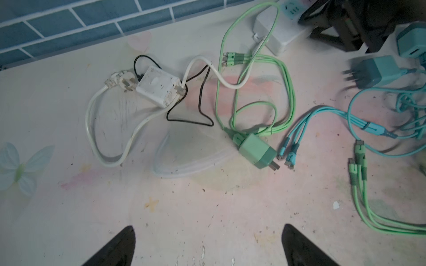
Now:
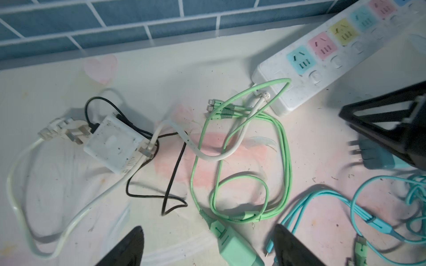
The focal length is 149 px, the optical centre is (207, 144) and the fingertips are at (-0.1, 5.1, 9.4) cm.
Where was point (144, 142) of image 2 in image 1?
[178, 80]
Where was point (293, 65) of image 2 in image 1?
[285, 12]
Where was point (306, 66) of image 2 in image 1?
[296, 12]
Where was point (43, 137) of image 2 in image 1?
[107, 85]
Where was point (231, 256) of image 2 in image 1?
[249, 145]
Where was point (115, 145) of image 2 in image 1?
[158, 83]
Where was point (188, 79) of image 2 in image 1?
[205, 39]
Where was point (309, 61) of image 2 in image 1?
[298, 8]
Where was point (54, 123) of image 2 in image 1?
[113, 75]
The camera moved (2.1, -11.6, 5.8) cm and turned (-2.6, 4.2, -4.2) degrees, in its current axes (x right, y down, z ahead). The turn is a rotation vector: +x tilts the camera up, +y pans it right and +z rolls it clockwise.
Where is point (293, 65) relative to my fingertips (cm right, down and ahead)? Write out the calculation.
Same point in image 1: (285, 12)
Lens distortion: small, but non-square pixels can throw off triangulation
Depth ≈ 21.5 cm
Right of the camera ≈ 12.4 cm
Down from the camera ≈ -10.8 cm
Offset = (right, down, depth) - fingertips = (12.4, -10.8, 21.5) - (-0.1, 5.1, 9.4) = (12.5, -15.9, 12.1) cm
Between the fingers? no
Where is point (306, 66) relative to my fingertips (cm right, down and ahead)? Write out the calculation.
Same point in image 1: (296, 12)
Lens distortion: small, but non-square pixels can throw off triangulation
Depth ≈ 21.5 cm
Right of the camera ≈ 14.3 cm
Down from the camera ≈ -10.6 cm
Offset = (right, down, depth) - fingertips = (14.3, -10.6, 21.5) - (-0.1, 5.1, 9.4) = (14.4, -15.7, 12.1) cm
Between the fingers? no
